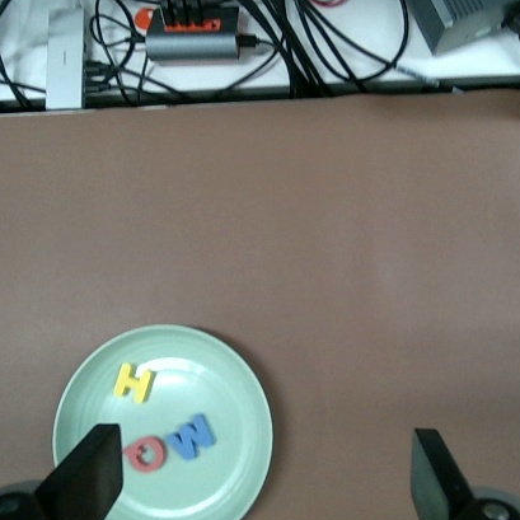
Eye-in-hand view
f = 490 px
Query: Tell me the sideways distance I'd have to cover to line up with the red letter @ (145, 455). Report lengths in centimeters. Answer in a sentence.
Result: Lining my fingers up with the red letter @ (145, 455) takes a sideways move of 13.4 centimeters left.
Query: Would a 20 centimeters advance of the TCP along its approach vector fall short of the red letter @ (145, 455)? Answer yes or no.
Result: Yes
